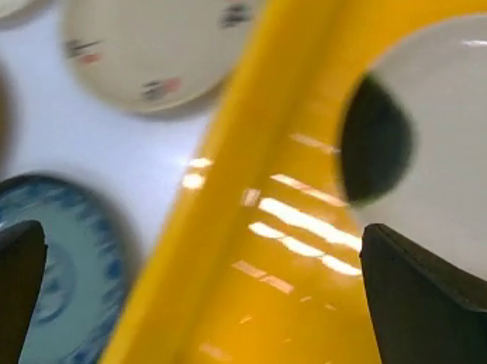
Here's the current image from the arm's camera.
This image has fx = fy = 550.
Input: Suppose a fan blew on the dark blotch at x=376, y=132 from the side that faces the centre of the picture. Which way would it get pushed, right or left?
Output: right
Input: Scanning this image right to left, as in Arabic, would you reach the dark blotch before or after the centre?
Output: before
